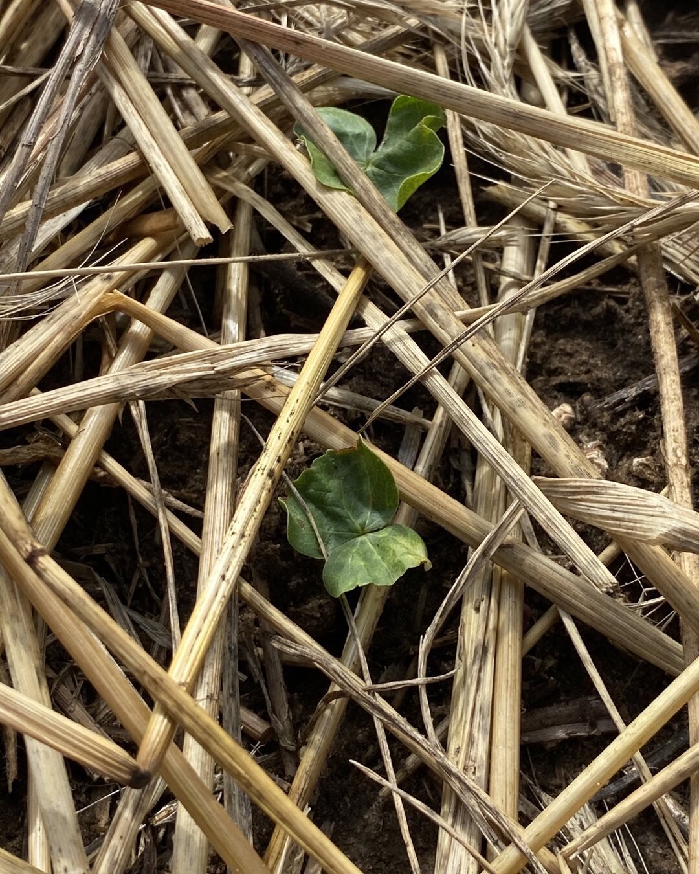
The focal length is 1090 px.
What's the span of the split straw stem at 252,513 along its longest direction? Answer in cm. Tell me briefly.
Estimated 11.4 cm.

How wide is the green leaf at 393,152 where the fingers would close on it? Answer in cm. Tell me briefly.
The green leaf at 393,152: about 3.3 cm.

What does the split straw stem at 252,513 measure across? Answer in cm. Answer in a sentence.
It measures about 0.5 cm.

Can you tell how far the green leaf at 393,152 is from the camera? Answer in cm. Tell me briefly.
Looks like 27.4 cm.

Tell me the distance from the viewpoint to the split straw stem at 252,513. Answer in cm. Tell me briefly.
About 22.7 cm.

